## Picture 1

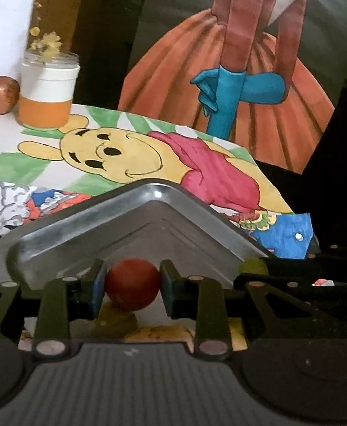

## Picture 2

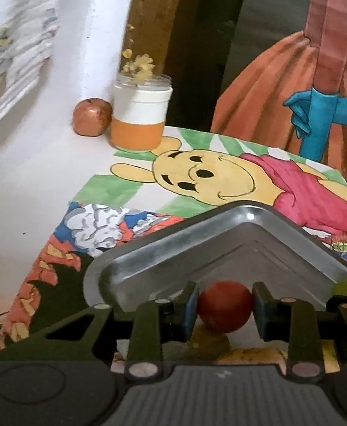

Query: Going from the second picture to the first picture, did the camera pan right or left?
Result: right
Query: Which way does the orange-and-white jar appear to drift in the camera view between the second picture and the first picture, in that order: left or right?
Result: left
